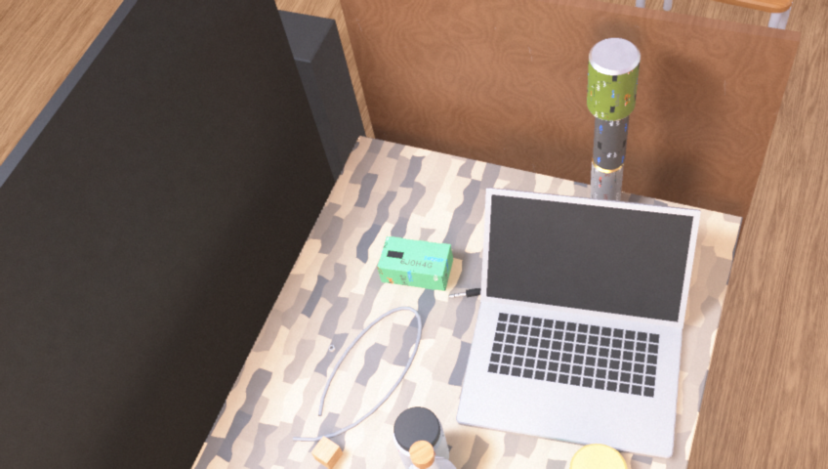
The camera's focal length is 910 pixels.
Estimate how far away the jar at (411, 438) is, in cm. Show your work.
True span: about 7.2 cm
Opposite edges: (394, 443), (442, 430)
Span in the image = sqrt((442 - 394)^2 + (443 - 430)^2) = 50 px
Distance from the camera = focal length * true span / span in the image = 910 * 7.2 / 50 = 131.0 cm
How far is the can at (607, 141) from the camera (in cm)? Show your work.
True span: about 5.1 cm
Opposite edges: (593, 141), (625, 143)
Span in the image = sqrt((625 - 593)^2 + (143 - 141)^2) = 32 px
Distance from the camera = focal length * true span / span in the image = 910 * 5.1 / 32 = 145.0 cm
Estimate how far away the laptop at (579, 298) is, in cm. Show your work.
True span: about 37.9 cm
Opposite edges: (563, 441), (591, 199)
Span in the image = sqrt((591 - 563)^2 + (441 - 199)^2) = 244 px
Distance from the camera = focal length * true span / span in the image = 910 * 37.9 / 244 = 141.3 cm
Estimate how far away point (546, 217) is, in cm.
146.6
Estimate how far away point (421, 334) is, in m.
1.542
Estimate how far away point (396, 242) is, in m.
1.595
